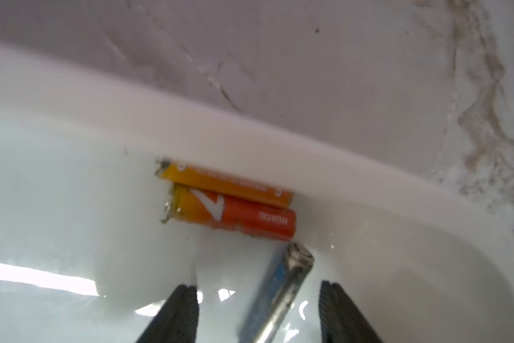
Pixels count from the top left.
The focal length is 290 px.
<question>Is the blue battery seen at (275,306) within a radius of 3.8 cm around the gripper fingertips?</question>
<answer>yep</answer>
